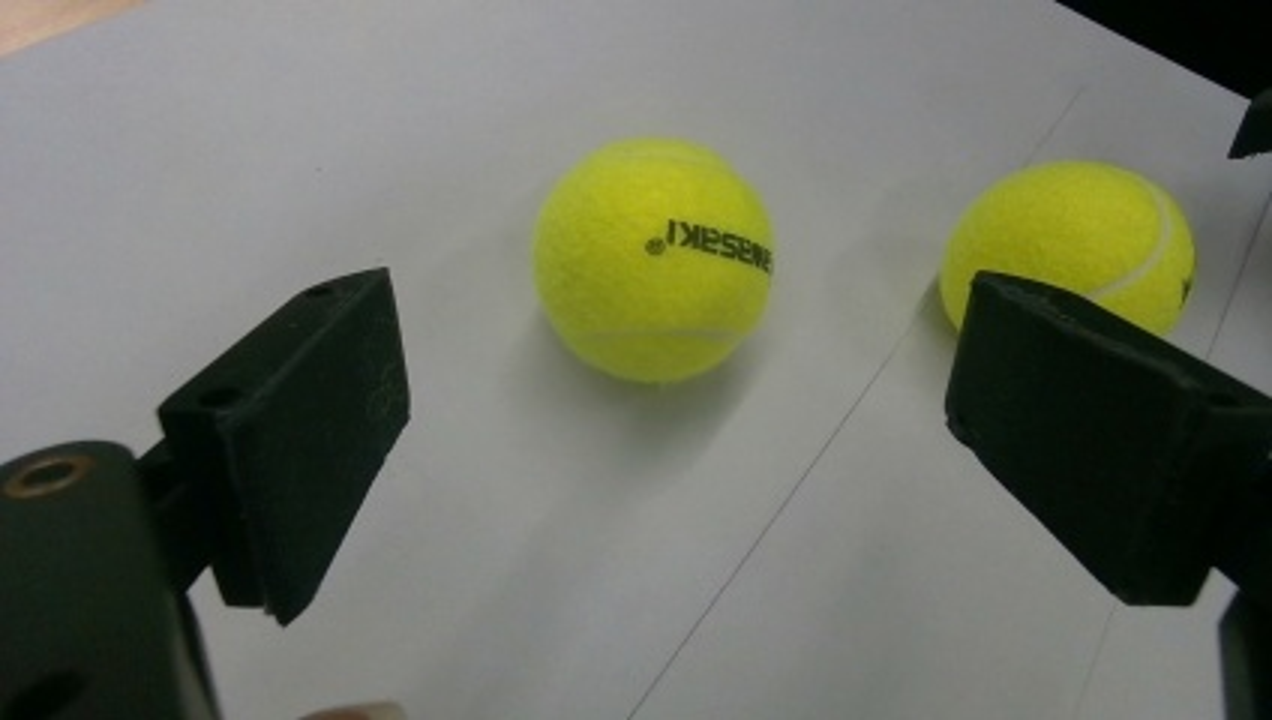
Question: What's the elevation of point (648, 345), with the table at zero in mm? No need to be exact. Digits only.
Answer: 39

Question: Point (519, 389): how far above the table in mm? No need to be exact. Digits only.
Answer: 0

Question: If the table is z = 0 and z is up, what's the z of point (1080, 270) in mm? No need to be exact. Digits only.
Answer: 53

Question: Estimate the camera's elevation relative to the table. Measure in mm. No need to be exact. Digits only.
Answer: 175

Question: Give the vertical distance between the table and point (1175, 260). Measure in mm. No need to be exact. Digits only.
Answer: 59

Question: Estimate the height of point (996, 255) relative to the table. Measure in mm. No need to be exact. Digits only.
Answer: 43

